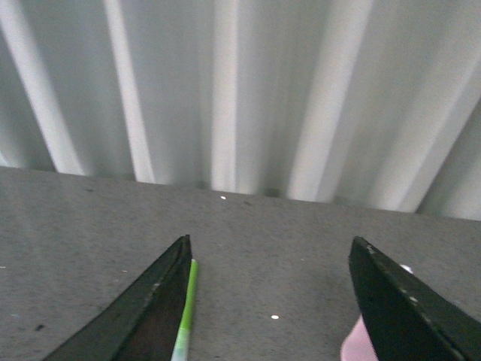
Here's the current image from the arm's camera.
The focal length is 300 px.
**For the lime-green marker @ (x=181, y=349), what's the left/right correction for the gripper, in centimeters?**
left: 7.2

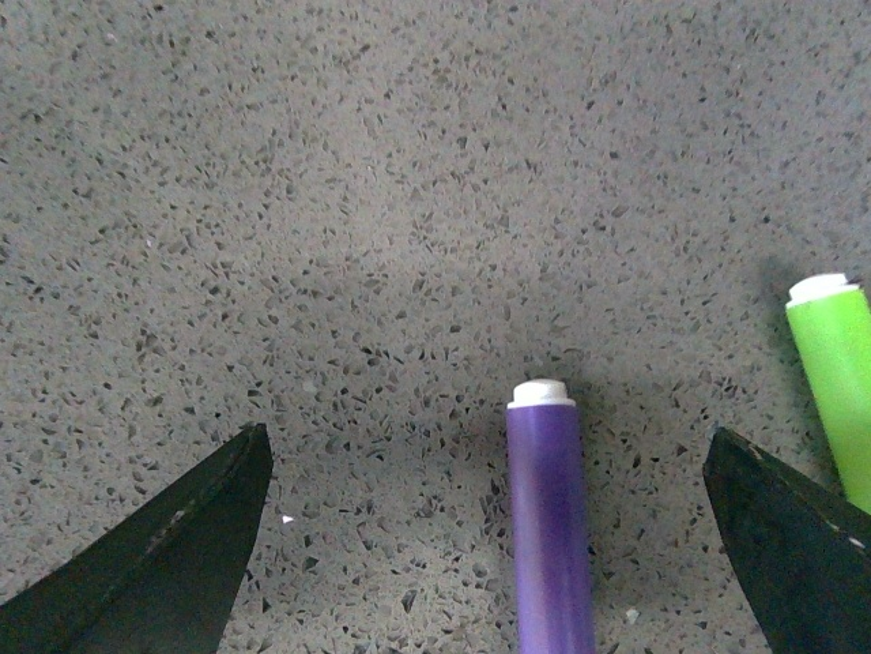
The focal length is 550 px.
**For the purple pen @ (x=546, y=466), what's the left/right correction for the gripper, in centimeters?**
right: 1.5

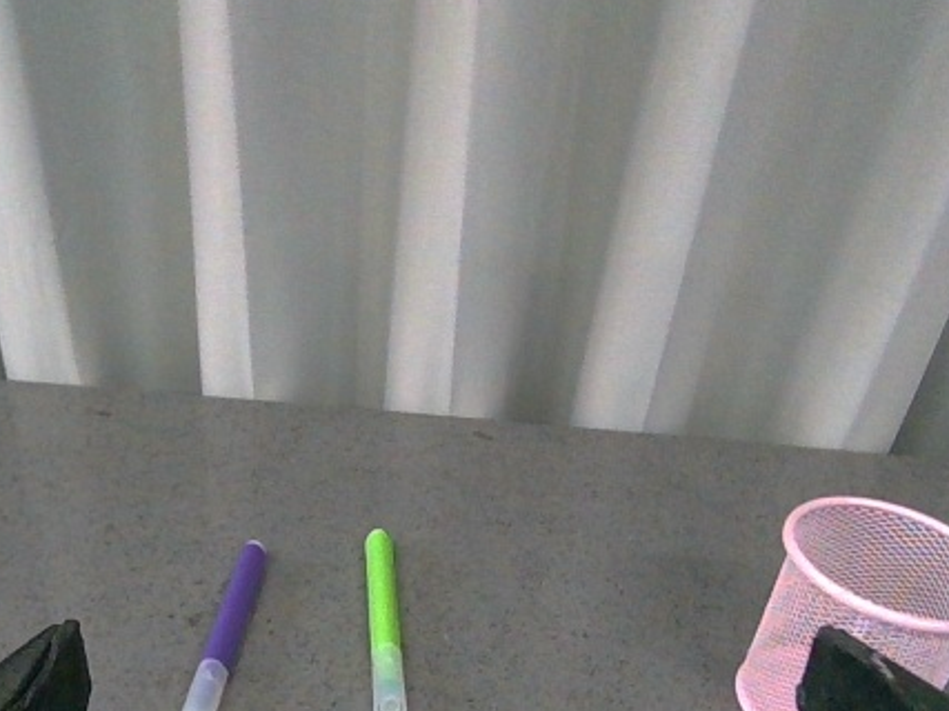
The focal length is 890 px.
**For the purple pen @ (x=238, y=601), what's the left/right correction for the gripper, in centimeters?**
left: 7.1

